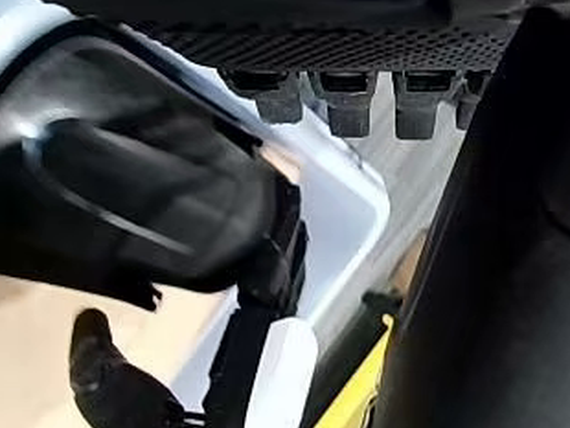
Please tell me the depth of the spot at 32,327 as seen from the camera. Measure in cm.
Its depth is about 39.6 cm.
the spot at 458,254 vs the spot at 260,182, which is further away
The spot at 260,182 is further away.
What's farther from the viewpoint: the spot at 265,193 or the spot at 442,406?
Farther: the spot at 265,193
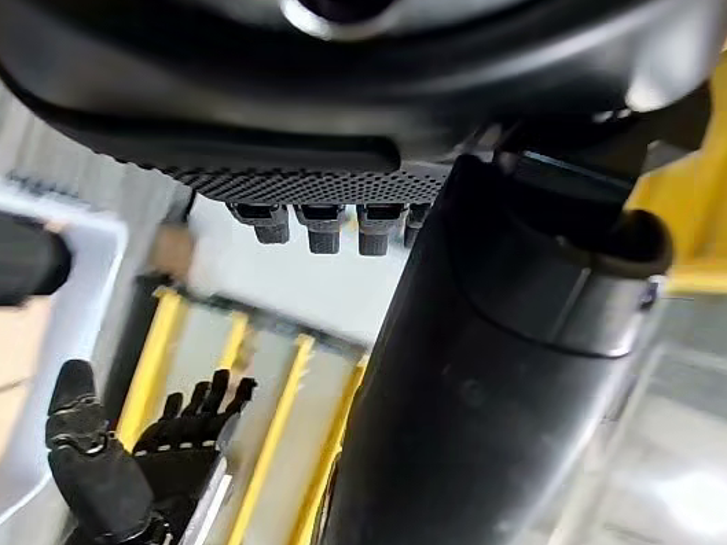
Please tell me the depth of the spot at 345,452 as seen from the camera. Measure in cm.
Its depth is about 9.0 cm.
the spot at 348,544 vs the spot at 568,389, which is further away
The spot at 348,544 is further away.
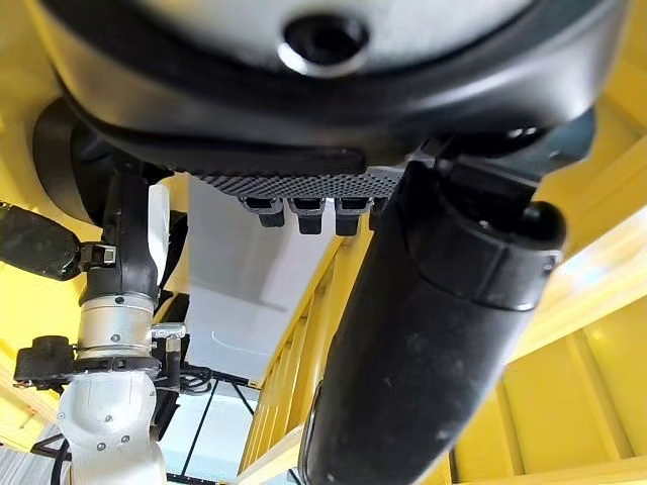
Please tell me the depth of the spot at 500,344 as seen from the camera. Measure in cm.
Its depth is about 8.1 cm.
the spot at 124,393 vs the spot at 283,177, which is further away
The spot at 124,393 is further away.
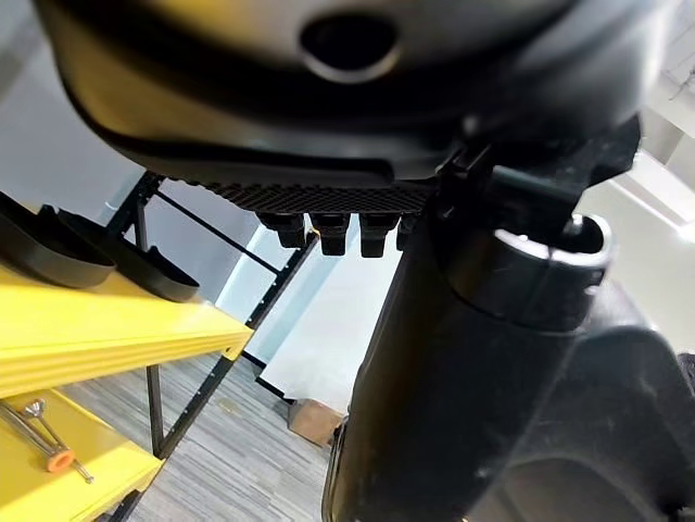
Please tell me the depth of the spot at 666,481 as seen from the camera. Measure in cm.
Its depth is about 12.5 cm.
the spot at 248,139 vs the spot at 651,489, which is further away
The spot at 651,489 is further away.
